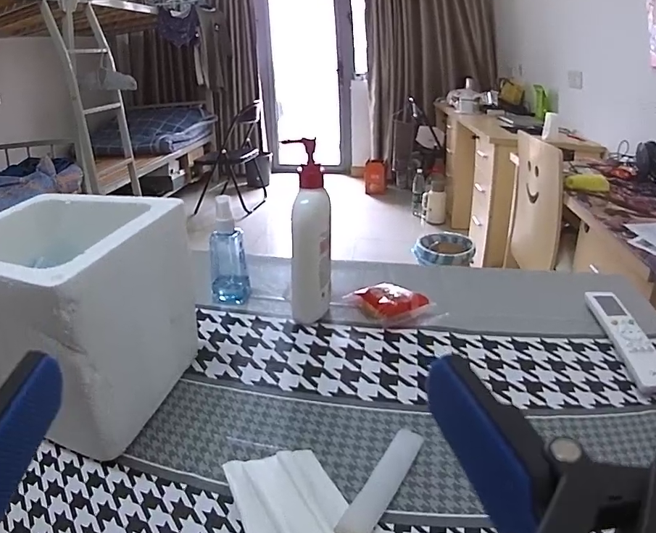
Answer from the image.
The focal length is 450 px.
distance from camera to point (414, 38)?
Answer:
3.39 m
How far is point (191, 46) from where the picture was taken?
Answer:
3.50 m
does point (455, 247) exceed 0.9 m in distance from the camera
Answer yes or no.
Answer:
yes
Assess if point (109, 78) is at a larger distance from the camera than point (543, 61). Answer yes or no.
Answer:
no
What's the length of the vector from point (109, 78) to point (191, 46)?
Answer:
1.91 m
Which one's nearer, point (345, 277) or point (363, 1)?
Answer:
point (345, 277)
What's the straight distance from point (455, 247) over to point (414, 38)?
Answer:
2.36 m
